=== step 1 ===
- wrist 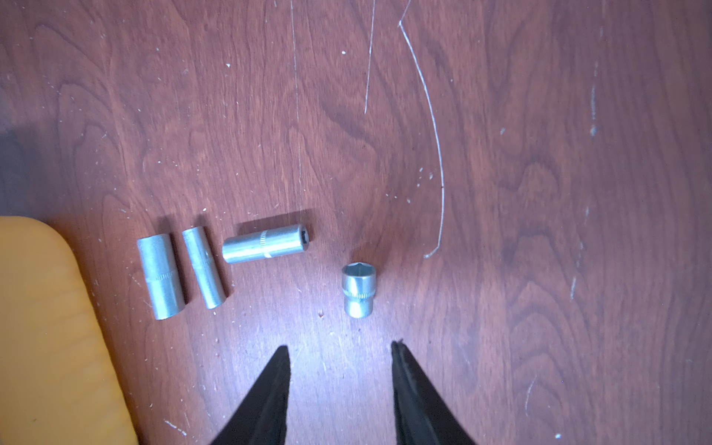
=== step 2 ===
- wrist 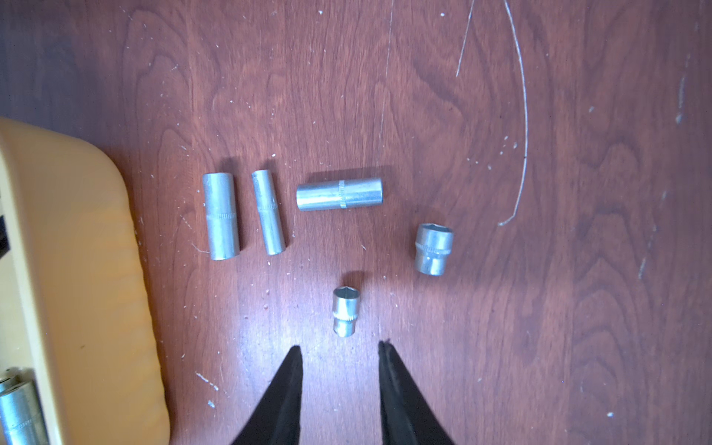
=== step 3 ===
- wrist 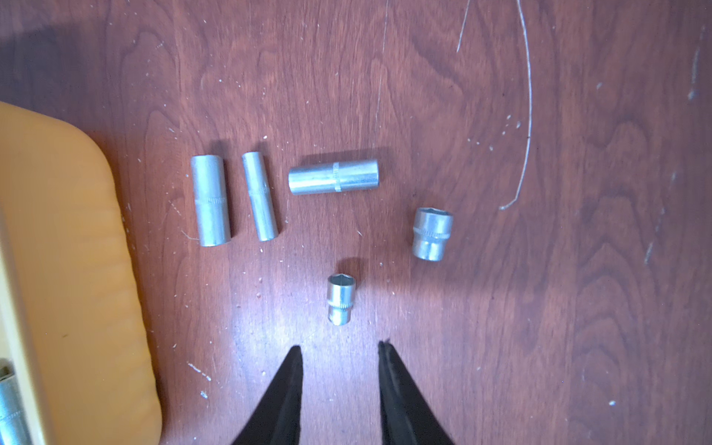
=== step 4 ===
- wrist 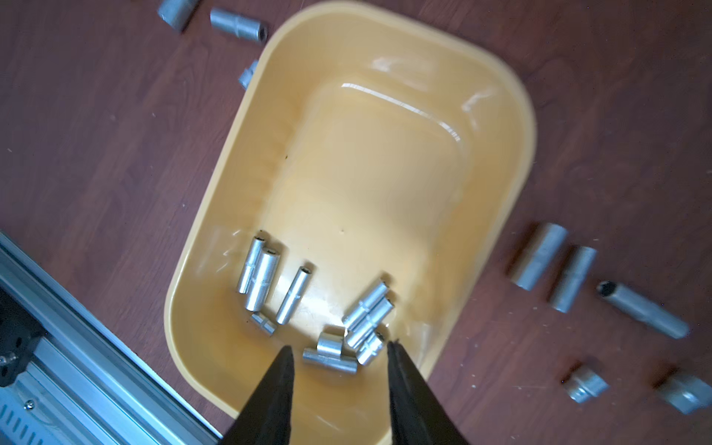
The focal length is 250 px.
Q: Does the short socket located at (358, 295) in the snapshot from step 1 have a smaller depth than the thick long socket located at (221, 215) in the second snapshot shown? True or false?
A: True
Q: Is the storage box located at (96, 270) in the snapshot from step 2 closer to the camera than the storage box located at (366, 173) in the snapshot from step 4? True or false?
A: True
